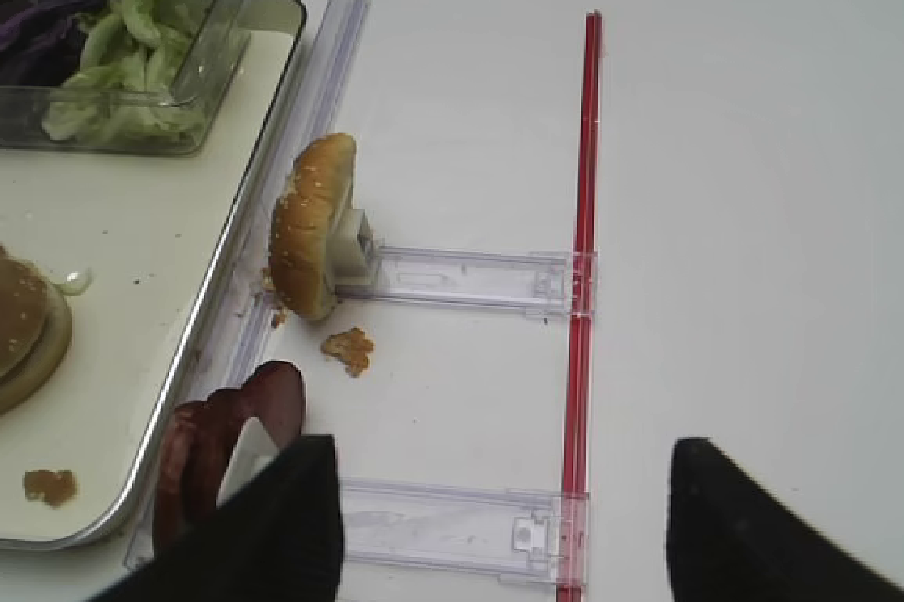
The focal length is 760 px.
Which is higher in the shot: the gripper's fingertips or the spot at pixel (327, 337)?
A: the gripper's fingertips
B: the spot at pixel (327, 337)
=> B
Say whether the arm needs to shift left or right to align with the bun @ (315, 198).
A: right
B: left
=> B
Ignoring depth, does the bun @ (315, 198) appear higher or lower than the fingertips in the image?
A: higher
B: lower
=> A
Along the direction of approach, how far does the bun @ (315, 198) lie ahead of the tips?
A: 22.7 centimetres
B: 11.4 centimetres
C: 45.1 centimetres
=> A
